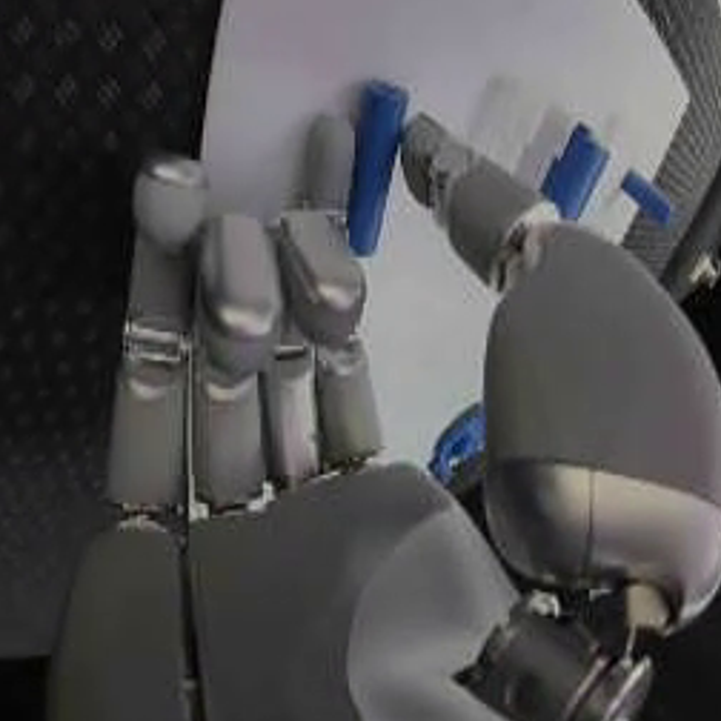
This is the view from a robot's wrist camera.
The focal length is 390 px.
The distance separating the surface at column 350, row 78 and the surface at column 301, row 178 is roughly 0.03 metres.
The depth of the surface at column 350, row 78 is 0.11 metres.
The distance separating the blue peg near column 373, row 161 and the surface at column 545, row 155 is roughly 0.11 metres.
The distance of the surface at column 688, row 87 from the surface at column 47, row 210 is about 0.45 metres.
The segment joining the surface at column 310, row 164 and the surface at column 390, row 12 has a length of 0.05 metres.
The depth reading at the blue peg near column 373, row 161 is 0.12 metres.
